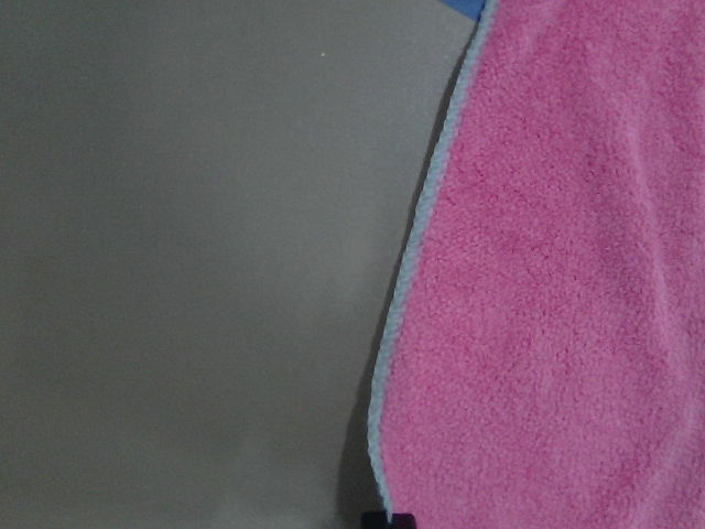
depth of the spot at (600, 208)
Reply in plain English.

The camera is 189 millimeters from the spot at (600, 208).

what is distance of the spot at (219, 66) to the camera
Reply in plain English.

The depth is 160 millimeters.

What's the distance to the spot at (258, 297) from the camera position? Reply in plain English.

159 millimeters.

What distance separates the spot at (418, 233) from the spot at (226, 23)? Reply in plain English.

roughly 91 millimeters

